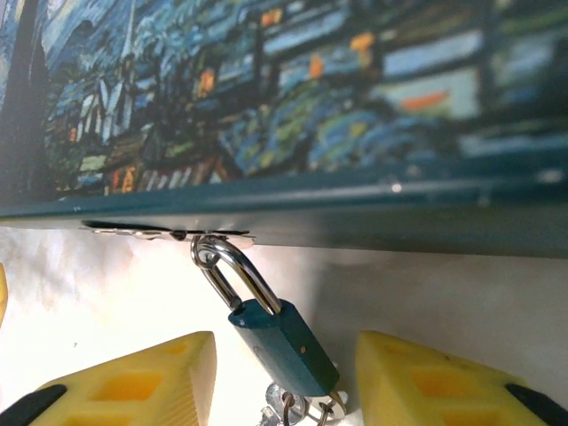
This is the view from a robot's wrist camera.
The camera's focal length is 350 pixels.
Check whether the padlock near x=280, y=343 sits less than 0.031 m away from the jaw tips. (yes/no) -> Yes
